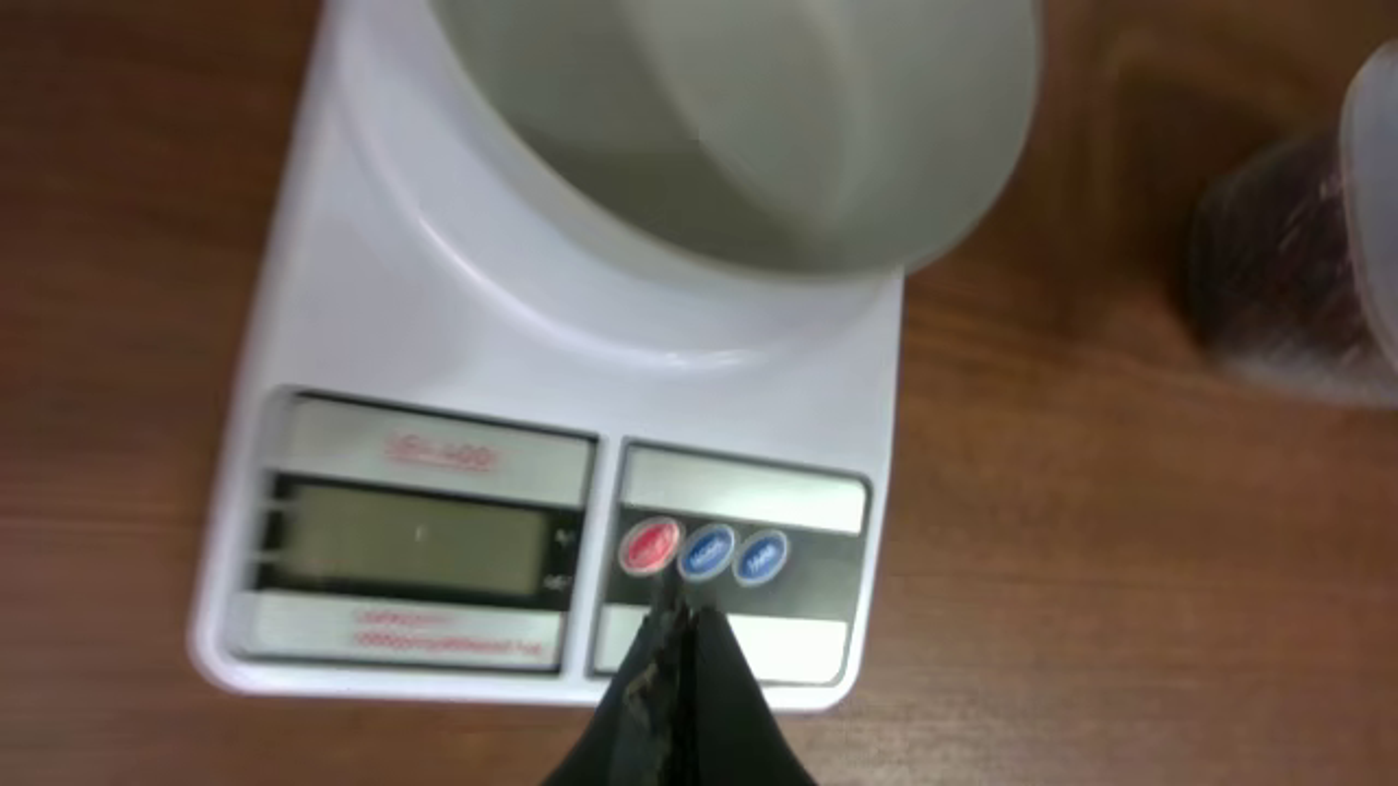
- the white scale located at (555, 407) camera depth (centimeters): 16.2
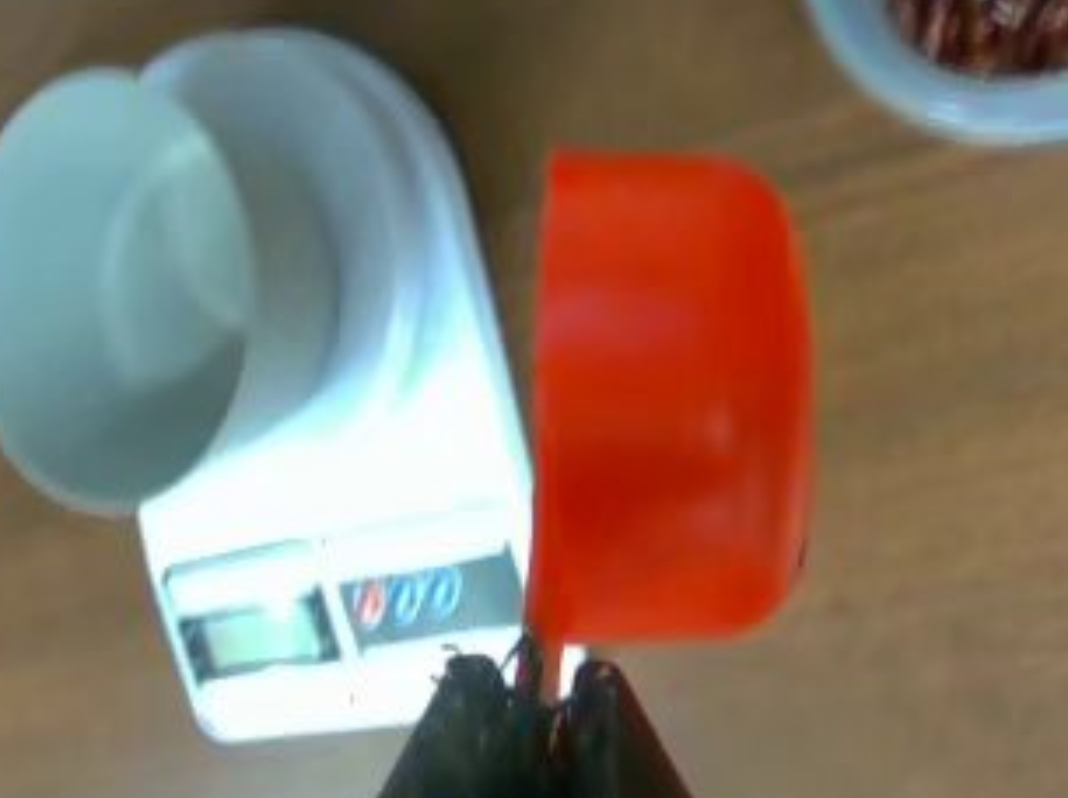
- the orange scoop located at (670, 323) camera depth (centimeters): 9.5
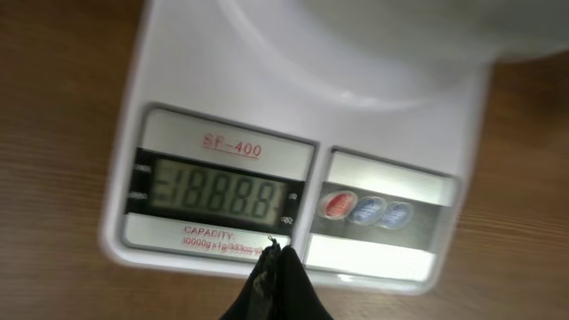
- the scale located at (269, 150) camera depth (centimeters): 11.7
